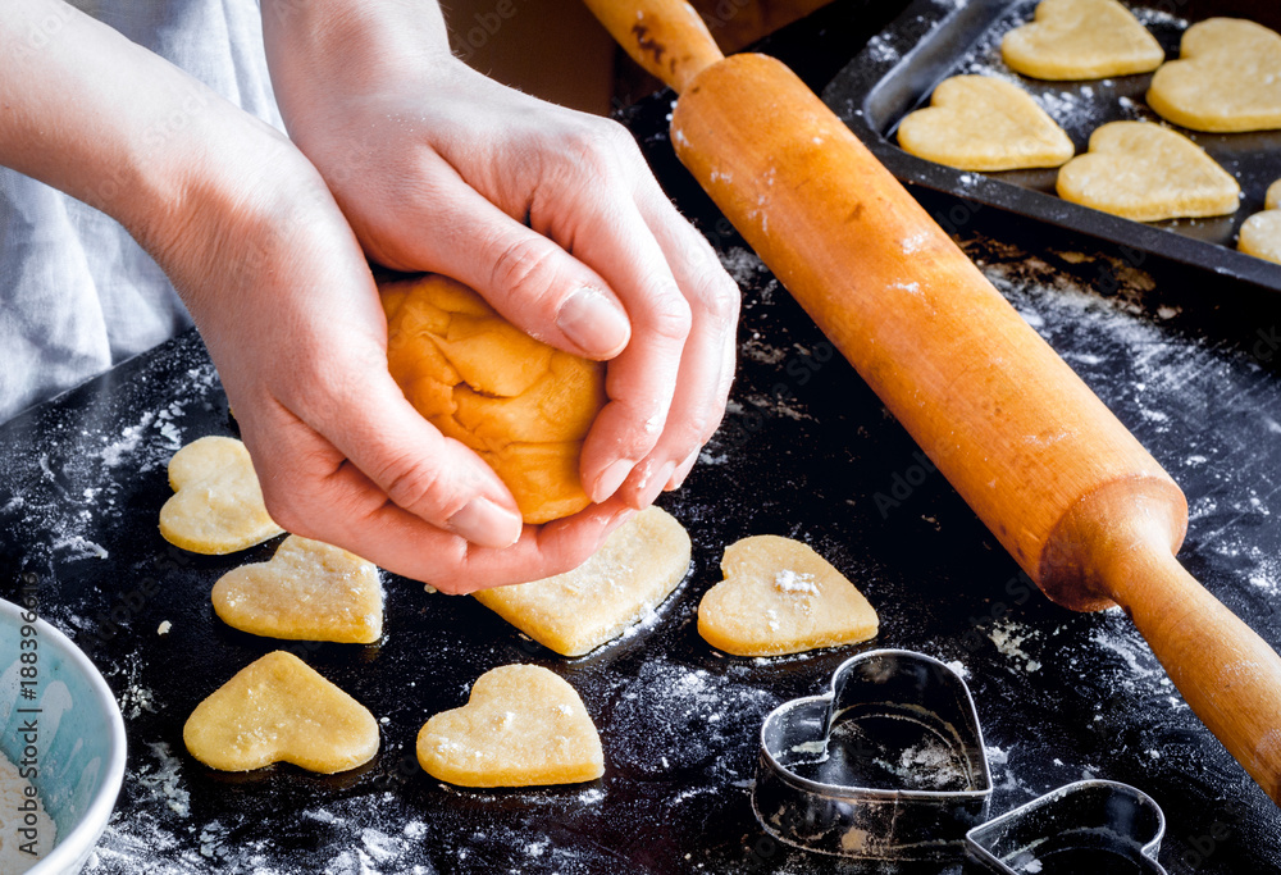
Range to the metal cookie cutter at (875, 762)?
0.452 m

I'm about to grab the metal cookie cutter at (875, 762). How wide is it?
0.064 m

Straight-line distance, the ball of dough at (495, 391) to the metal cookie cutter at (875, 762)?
0.147 m

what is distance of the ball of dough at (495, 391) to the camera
0.429 m

